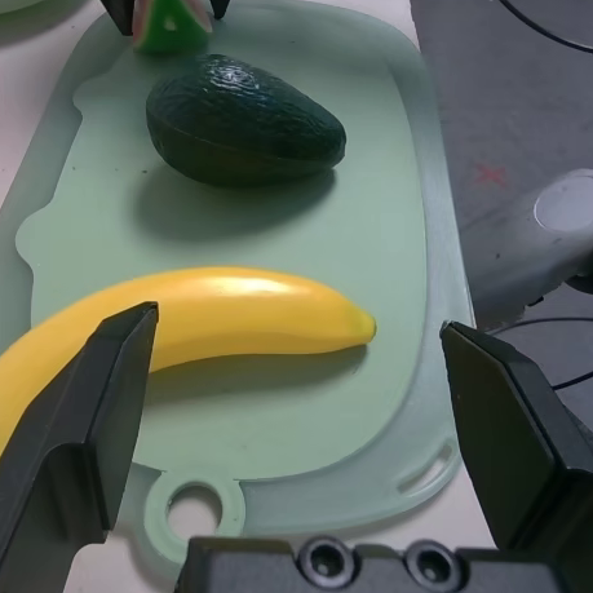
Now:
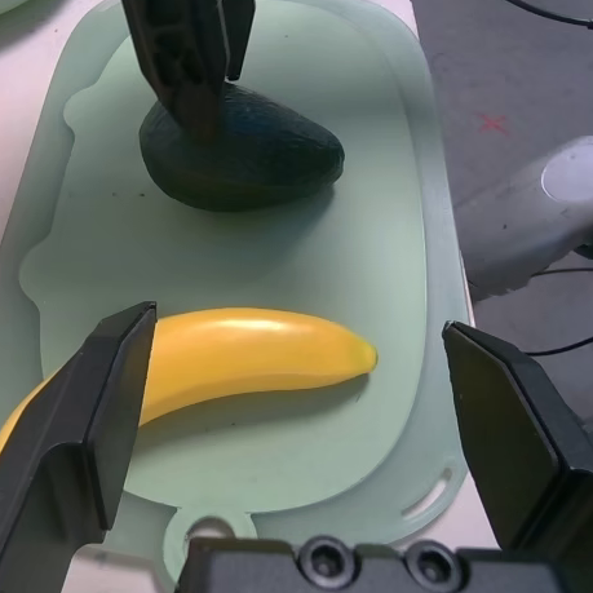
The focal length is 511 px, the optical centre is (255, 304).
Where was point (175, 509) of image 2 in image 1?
[159, 472]
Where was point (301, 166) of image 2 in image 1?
[305, 141]
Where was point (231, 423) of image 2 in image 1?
[223, 388]
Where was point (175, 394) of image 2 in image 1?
[167, 344]
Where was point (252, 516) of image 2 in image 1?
[241, 483]
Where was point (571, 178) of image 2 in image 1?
[563, 208]
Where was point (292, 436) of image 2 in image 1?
[286, 404]
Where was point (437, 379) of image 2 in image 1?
[436, 357]
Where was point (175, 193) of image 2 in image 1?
[179, 162]
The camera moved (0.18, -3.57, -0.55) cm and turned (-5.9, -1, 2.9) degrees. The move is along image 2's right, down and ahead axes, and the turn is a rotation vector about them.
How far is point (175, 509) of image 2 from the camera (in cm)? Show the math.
In image 1: (159, 472)
Lens distortion: small
Without the rotation = (159, 472) rotated by (5.9, 1, -2.9) degrees = (178, 419)
Parallax in y = 419 - 509 = -90 px
Pixels from centre = 419 - 304 = 115 px
Depth = (focal length * move down - pixels from centre * move ahead) / parallax = (511 * (-3.57) - 115 * (-0.55)) / (-90) = (-1824.27 - (-63.25)) / (-90) = -1761.02 / (-90) = 19.6 cm
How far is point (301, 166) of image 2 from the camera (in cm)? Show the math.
In image 1: (305, 141)
Lens distortion: small
Without the rotation = (305, 141) rotated by (5.9, 1, -2.9) degrees = (306, 78)
Parallax in y = 78 - 166 = -88 px
Pixels from centre = 78 - 304 = -226 px
Depth = (focal length * move down - pixels from centre * move ahead) / parallax = (511 * (-3.57) - (-226) * (-0.55)) / (-88) = (-1824.27 - 124.3) / (-88) = -1948.57 / (-88) = 22.1 cm
